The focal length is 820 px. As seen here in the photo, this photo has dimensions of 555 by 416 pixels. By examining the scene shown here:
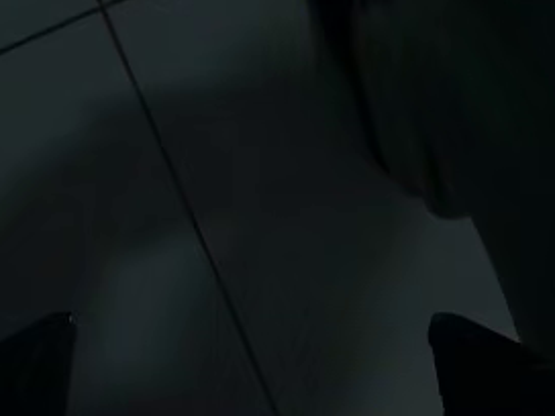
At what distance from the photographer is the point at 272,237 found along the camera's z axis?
1.981 feet

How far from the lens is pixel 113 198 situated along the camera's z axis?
602 millimetres

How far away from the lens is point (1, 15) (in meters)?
0.567

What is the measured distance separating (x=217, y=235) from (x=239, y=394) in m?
0.140

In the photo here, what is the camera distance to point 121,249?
24.20 inches

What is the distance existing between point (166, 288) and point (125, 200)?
0.252ft

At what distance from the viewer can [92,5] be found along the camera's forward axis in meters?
0.562

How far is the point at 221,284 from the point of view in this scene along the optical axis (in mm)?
621

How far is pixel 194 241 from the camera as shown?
0.610 meters

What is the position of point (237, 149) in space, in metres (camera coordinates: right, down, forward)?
(-0.030, -0.041, 0.585)

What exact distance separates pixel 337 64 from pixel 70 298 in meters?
0.275

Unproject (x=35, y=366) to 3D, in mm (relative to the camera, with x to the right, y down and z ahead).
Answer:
(-28, 18, 90)

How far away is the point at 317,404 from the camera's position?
0.650m

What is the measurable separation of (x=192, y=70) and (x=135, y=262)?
15.4cm

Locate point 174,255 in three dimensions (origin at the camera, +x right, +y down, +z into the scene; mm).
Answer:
(-80, 37, 614)

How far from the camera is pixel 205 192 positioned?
598 mm
